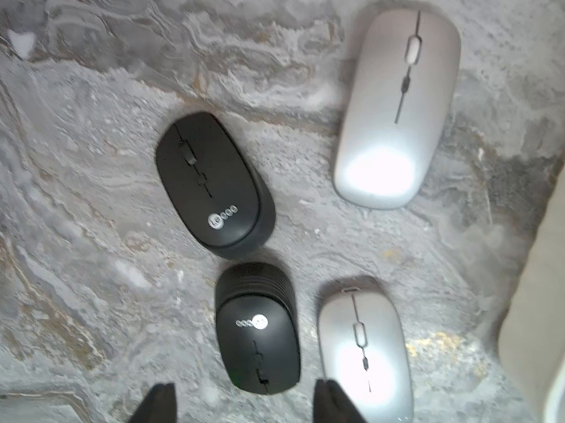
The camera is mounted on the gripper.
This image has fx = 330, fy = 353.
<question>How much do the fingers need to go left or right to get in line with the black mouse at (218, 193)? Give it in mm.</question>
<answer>Best guess: 16 millimeters left.</answer>
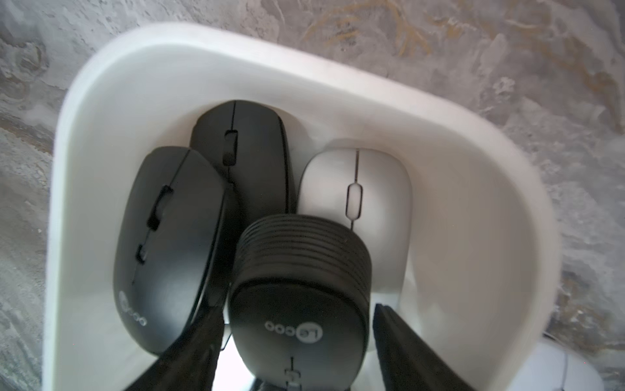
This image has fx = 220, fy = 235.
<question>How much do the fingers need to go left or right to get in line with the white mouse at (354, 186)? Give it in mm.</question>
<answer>Best guess: 25 millimeters right.</answer>
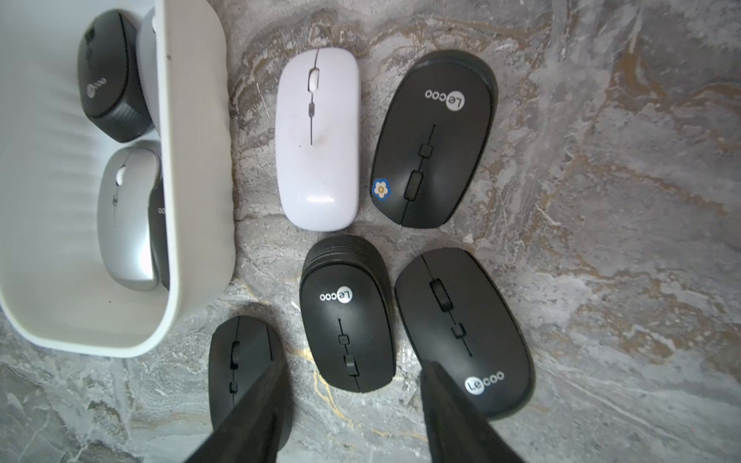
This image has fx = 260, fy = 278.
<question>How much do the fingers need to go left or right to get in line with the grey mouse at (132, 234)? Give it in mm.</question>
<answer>Best guess: 176 millimeters left.</answer>
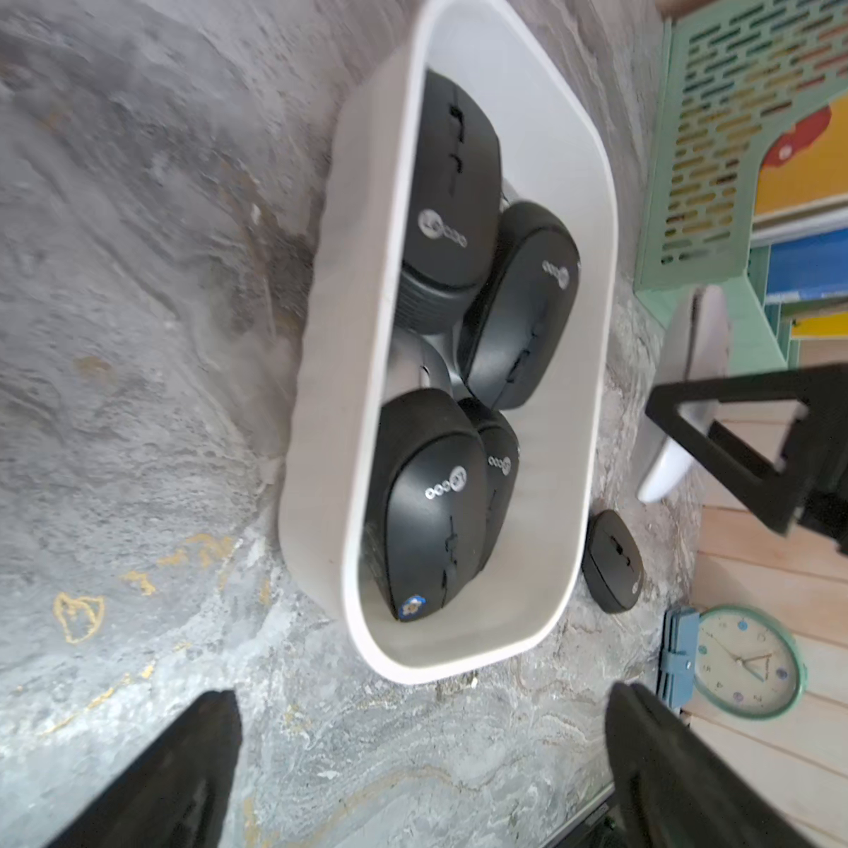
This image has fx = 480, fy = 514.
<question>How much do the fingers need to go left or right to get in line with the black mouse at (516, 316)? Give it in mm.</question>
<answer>Best guess: 44 millimeters right.</answer>
